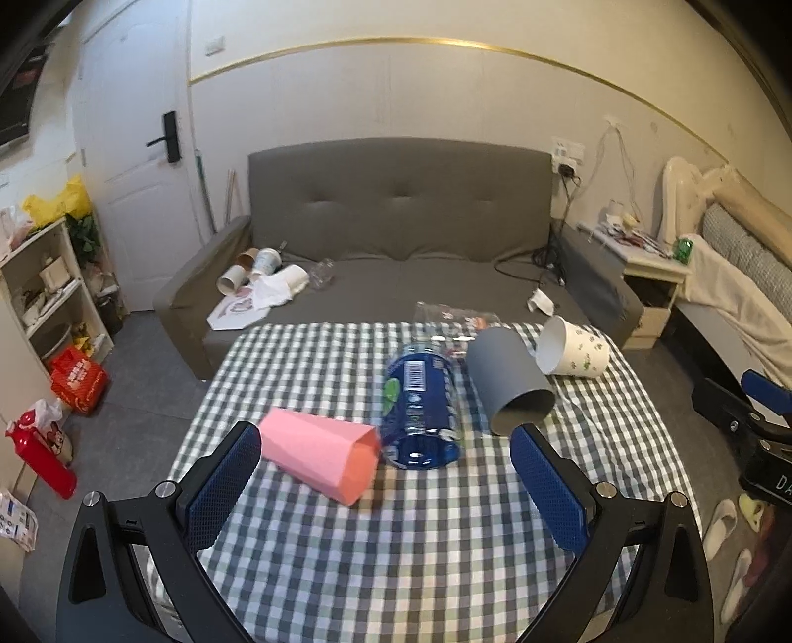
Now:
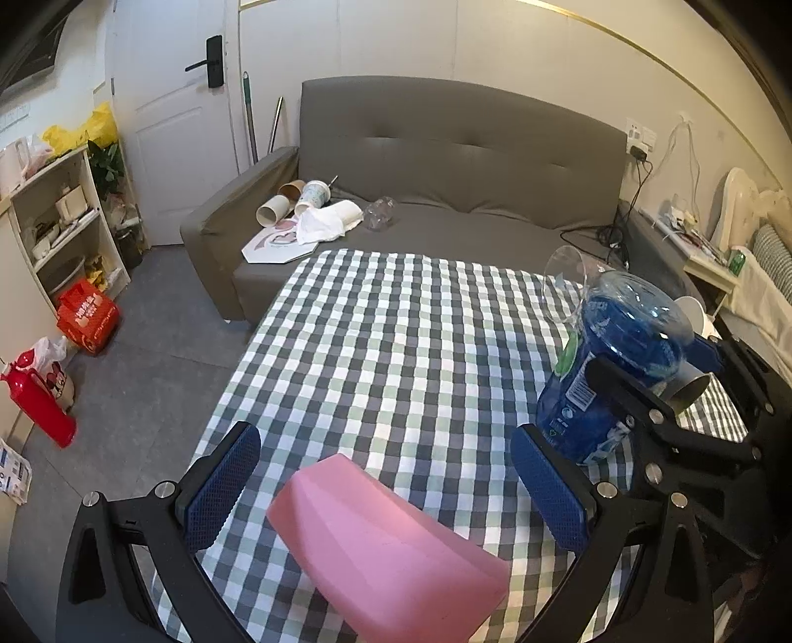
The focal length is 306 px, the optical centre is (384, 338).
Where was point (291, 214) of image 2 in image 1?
[247, 282]
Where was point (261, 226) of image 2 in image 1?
[223, 295]
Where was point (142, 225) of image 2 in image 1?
[120, 292]
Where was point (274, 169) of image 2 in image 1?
[230, 242]
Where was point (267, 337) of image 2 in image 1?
[213, 395]
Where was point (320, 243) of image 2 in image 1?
[271, 307]
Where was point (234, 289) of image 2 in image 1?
[204, 353]
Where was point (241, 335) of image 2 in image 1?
hidden
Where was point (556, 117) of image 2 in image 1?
[478, 155]
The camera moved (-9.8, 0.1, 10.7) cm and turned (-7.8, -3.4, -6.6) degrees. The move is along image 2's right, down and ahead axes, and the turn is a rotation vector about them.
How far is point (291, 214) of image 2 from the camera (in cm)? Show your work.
In image 1: (247, 282)
Lens distortion: too large to triangulate
Depth ≈ 85.8 cm
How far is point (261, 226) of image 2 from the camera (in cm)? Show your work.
In image 1: (223, 295)
Lens distortion: too large to triangulate
Depth ≈ 81.0 cm
